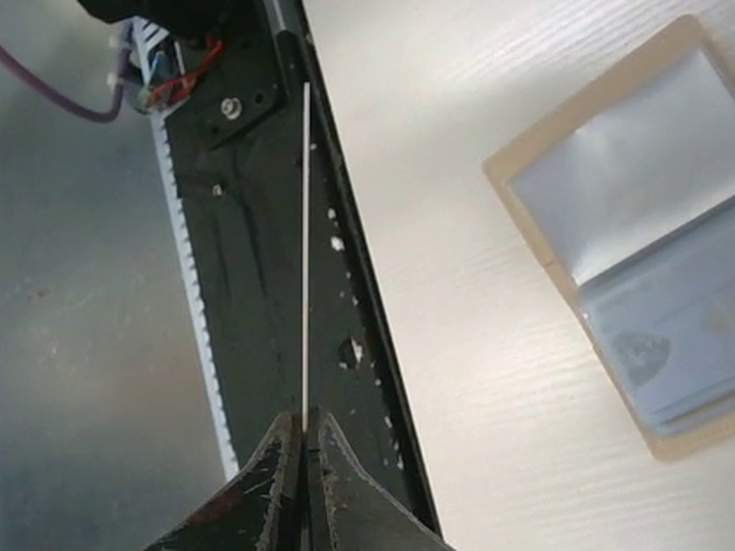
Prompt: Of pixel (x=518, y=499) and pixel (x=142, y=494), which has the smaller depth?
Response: pixel (x=518, y=499)

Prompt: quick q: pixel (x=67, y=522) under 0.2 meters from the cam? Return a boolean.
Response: false

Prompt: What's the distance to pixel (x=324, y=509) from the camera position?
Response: 0.089 meters

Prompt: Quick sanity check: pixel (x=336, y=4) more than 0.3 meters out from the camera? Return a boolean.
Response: true

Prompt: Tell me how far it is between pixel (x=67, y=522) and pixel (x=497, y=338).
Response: 0.384 meters

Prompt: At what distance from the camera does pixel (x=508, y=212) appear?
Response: 0.327 meters

